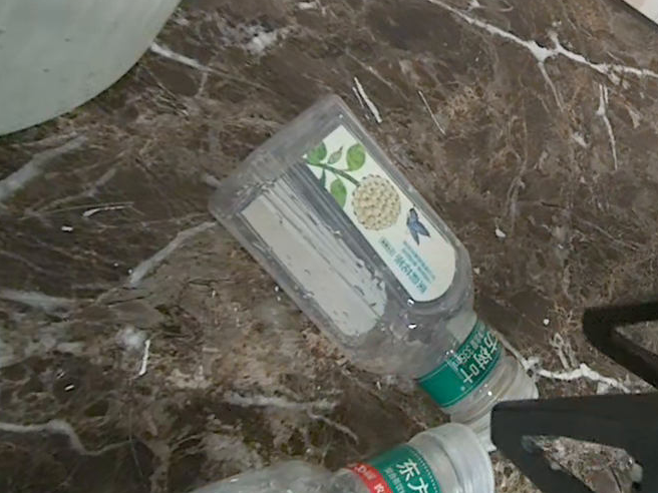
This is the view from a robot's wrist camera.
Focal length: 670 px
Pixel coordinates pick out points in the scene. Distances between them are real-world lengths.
The distance of the spot at pixel <278, 258> from the spot at pixel <435, 458> is about 10.0 centimeters.
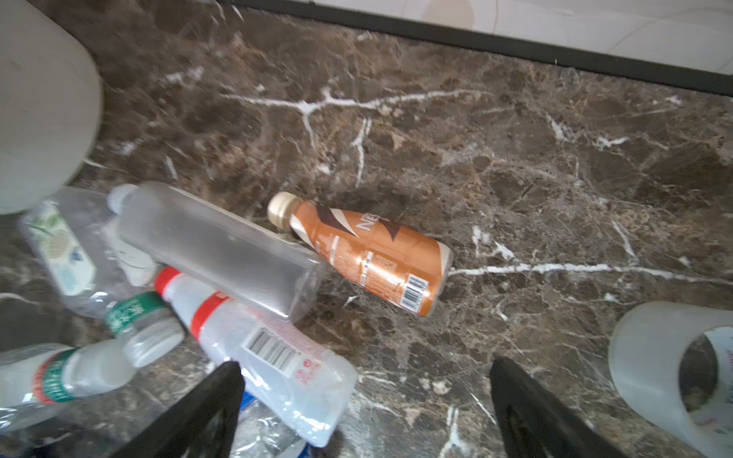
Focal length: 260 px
The distance of the spot at pixel <417, 100> from the spot at pixel <105, 372> is about 36.6 centimeters.
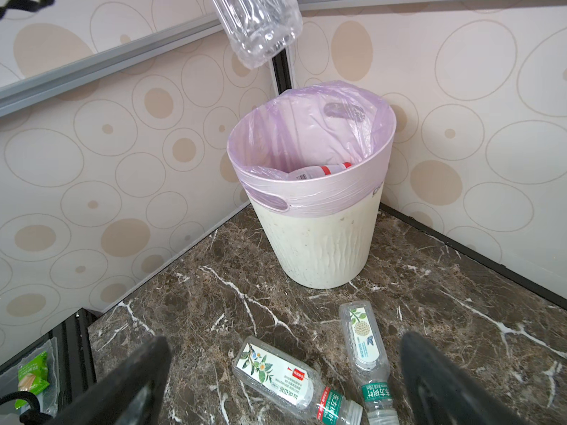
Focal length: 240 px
The distance of the spot at pixel <459, 361> from the spot at pixel <246, 99> is about 69.3 centimeters.
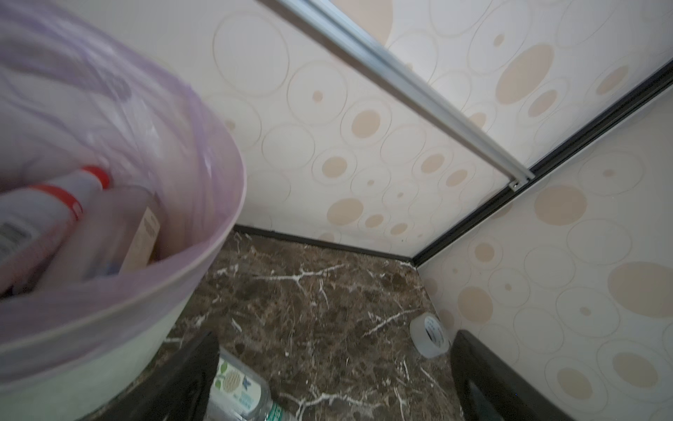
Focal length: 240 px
The distance of the spot at pixel <560, 109> from the spot at pixel <590, 271> is about 36.3 centimeters.
